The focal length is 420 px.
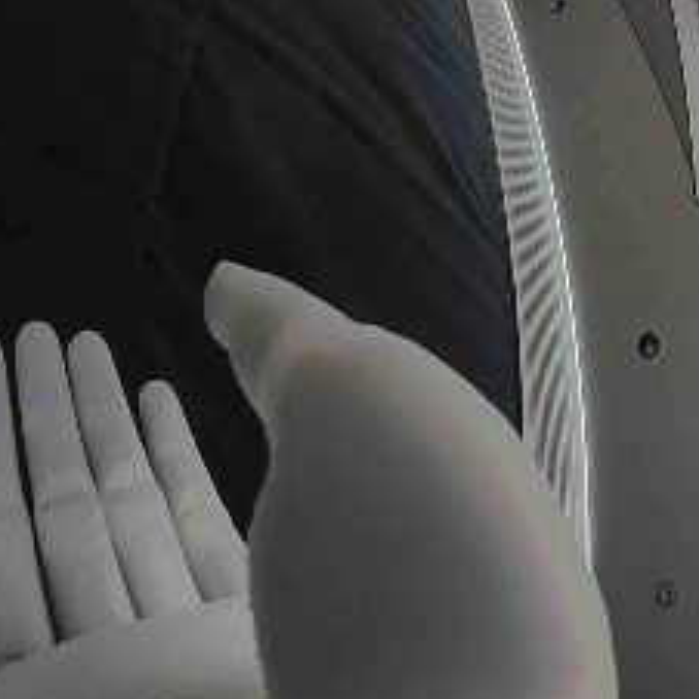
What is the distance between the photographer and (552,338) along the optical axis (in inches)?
58.83

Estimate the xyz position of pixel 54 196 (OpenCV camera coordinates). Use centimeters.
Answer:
(-43.2, -19.4, 51.3)

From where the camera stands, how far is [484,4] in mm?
2067

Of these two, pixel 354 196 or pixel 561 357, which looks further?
pixel 561 357

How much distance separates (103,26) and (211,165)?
12.13 inches

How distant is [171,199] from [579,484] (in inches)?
52.28

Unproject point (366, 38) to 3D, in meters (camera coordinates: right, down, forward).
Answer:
(0.075, -0.824, 1.266)

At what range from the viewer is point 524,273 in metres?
1.64

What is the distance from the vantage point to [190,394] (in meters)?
0.63

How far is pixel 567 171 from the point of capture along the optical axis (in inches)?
61.58

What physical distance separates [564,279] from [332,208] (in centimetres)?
100.8

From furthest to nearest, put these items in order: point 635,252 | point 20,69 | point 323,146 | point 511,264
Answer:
point 511,264, point 635,252, point 323,146, point 20,69

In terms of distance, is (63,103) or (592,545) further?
(592,545)

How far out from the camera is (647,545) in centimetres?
105.2

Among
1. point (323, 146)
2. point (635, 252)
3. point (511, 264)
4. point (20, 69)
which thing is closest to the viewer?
point (20, 69)

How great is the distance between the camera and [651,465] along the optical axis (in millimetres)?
1115

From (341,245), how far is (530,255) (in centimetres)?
101.3

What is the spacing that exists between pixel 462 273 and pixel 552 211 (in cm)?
54.9

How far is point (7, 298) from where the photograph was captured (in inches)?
17.49

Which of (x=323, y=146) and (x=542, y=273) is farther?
(x=542, y=273)

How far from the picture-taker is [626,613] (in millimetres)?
1039

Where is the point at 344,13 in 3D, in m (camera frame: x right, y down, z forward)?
(0.008, -0.870, 1.213)

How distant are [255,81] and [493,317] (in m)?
1.04
